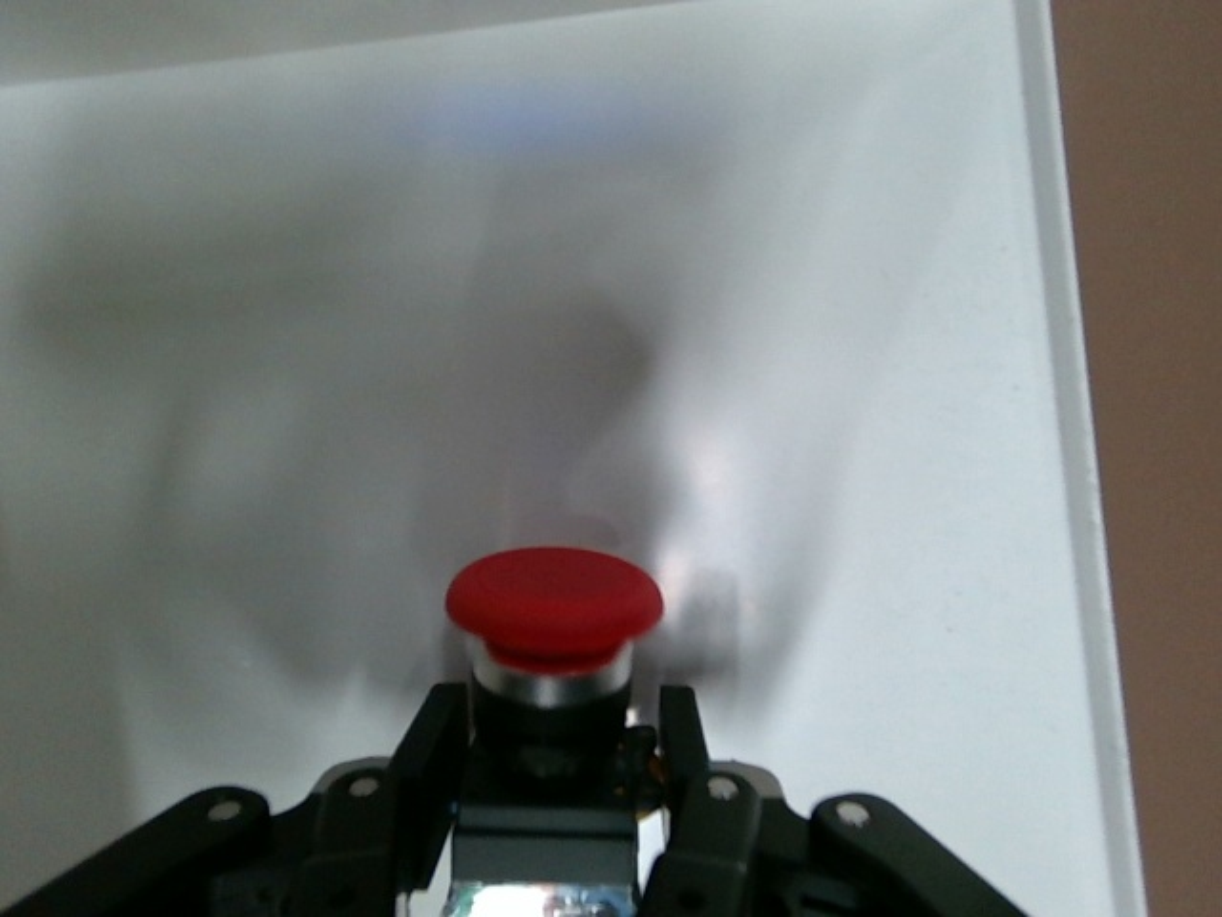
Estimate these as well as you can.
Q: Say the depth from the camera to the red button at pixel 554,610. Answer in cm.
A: 12.6 centimeters
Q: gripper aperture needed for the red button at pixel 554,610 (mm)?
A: 38 millimeters
